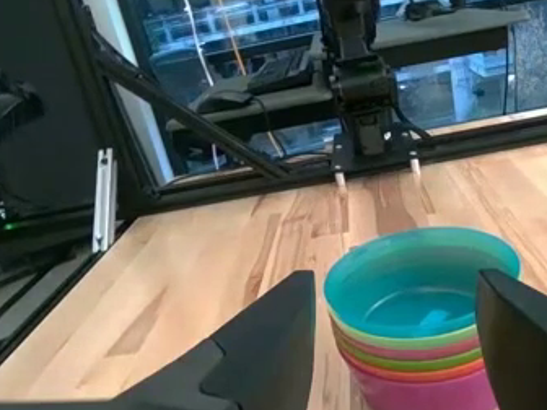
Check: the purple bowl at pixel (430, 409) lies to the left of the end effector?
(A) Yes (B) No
B
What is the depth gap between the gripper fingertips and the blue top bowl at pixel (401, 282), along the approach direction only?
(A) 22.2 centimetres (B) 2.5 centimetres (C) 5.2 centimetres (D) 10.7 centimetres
A
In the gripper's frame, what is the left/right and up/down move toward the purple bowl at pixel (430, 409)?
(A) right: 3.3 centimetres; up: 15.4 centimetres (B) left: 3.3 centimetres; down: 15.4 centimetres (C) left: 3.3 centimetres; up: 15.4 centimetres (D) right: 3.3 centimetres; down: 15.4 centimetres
D
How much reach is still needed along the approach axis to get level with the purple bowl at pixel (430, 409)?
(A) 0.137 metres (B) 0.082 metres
A
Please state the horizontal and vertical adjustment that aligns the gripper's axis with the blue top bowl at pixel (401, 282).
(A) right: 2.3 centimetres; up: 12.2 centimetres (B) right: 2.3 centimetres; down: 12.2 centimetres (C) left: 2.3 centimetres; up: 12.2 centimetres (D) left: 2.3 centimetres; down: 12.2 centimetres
B
